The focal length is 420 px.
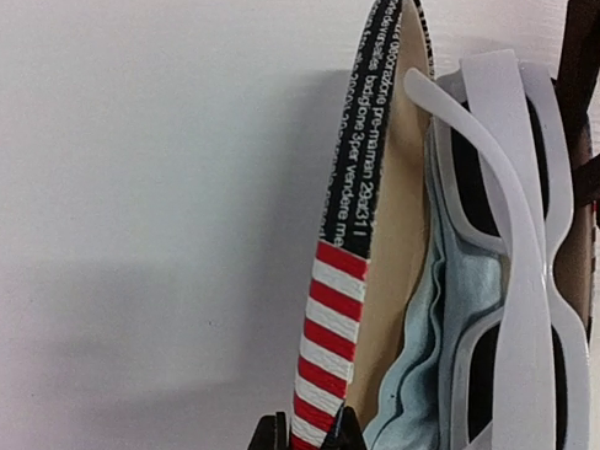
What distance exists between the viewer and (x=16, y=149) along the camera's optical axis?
0.15 meters

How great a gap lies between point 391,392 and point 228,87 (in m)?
0.13

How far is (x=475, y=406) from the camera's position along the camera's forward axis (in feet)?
0.36

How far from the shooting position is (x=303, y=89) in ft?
0.53

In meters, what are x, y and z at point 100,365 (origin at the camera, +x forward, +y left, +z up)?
(0.147, 0.079, -0.056)

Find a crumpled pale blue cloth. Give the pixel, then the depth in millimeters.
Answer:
(429, 385), 119 millimeters

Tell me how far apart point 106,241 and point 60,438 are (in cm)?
8.9

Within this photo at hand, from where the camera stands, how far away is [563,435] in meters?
0.10

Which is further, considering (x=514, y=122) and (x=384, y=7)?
(x=514, y=122)

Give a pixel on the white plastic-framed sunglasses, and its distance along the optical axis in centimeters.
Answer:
(521, 299), 9.9 centimeters

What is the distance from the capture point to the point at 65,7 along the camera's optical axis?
161mm

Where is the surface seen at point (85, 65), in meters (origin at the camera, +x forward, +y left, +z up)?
(0.158, 0.094, 0.070)

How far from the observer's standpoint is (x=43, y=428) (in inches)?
5.60

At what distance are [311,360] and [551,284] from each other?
0.07m

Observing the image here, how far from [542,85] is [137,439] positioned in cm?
19.8

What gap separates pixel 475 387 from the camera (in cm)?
11.3

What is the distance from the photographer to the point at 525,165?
0.357 feet

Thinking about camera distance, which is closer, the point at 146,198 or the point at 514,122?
the point at 514,122

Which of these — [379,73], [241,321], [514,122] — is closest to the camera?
[379,73]
